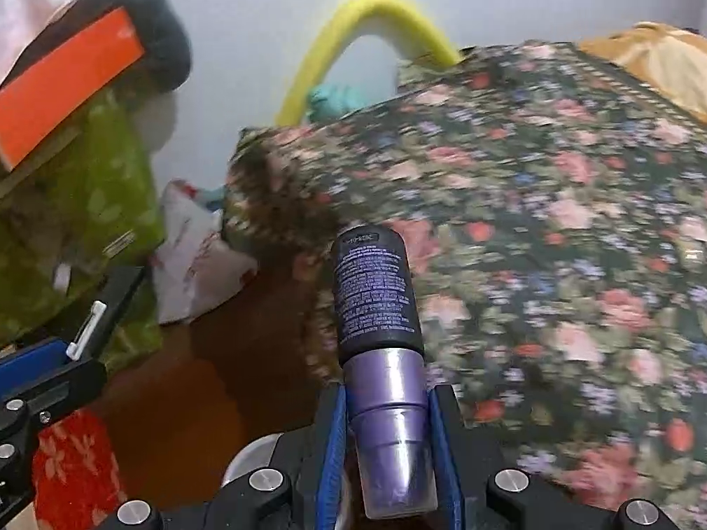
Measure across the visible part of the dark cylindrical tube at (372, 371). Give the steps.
True size ~ 2.4 cm
Edges: (344, 374), (424, 367)
Size in pixels = sqrt((424 - 344)**2 + (374 - 367)**2) = 80 px
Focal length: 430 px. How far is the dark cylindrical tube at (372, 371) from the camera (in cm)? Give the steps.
Depth = focal length * true size / size in pixels = 430 * 2.4 / 80 = 12.9 cm
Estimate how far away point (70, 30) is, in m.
0.43
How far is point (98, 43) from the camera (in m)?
0.42
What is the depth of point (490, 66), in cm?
61.3
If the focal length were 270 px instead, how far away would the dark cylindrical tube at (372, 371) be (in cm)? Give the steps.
Depth = focal length * true size / size in pixels = 270 * 2.4 / 80 = 8.1 cm
